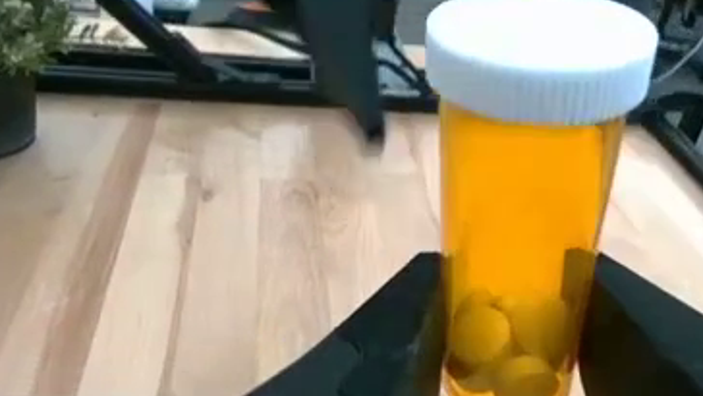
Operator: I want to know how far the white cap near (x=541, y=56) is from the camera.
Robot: 6.2 centimetres from the camera.
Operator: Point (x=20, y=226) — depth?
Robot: Looks like 47.2 centimetres.
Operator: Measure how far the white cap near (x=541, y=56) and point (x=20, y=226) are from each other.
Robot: Around 48.0 centimetres.
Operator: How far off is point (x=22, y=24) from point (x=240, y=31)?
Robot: Somewhere around 35.4 centimetres.
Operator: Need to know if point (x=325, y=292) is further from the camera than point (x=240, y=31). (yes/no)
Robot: no
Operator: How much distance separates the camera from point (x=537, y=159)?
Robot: It's about 7.0 centimetres away.
